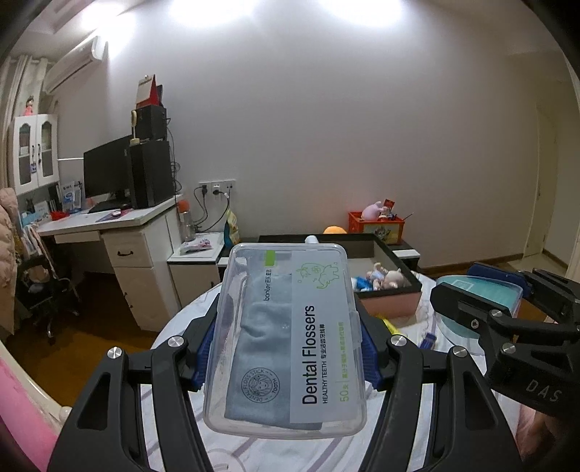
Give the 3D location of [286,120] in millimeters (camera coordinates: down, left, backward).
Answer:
(-716, -13, -1215)

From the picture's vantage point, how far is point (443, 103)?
3.711 ft

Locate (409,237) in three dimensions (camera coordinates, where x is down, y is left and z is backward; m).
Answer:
(-0.012, -0.955, -1.522)

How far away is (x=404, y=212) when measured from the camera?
1.449 meters

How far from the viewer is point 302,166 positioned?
52.18 inches

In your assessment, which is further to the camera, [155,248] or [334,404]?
[155,248]

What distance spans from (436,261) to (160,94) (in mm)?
2416

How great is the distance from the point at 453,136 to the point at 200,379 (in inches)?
77.50

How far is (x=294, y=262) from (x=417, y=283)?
0.303 meters

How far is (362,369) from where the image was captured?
7.0cm

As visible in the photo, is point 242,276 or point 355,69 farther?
point 355,69

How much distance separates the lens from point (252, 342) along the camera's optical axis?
0.246 ft

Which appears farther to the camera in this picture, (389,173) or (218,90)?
(389,173)

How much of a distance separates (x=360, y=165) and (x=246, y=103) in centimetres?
82.0

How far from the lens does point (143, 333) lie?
3.674 feet

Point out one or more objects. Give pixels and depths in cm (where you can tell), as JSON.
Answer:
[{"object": "monitor", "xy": [108, 170], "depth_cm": 109.9}, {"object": "clear dental flosser box", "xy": [290, 337]}]

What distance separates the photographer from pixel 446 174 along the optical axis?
1.341m

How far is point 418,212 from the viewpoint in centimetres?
145.3
